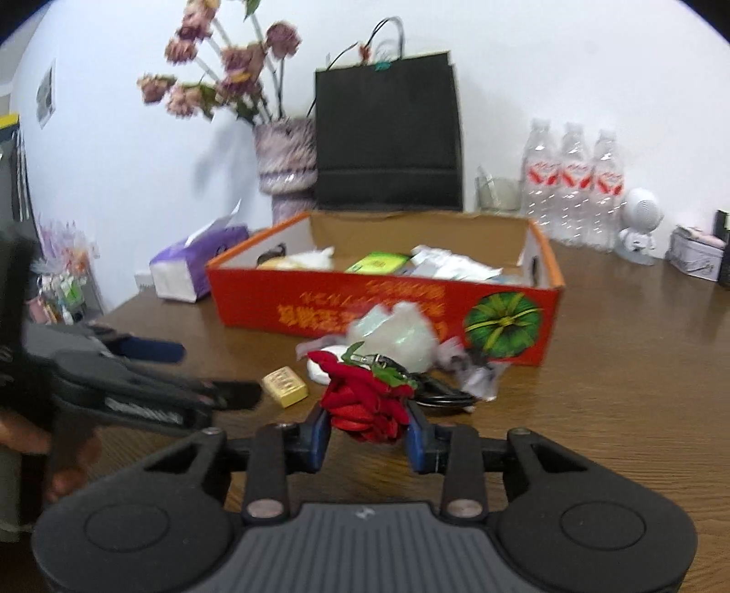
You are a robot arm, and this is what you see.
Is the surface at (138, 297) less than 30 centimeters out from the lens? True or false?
False.
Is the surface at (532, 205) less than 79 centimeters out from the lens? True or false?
True.
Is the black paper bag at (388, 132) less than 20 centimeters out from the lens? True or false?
False.
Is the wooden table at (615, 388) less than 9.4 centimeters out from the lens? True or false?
False.
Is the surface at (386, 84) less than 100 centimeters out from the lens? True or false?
True.
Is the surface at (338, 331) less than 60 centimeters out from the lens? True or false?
True.
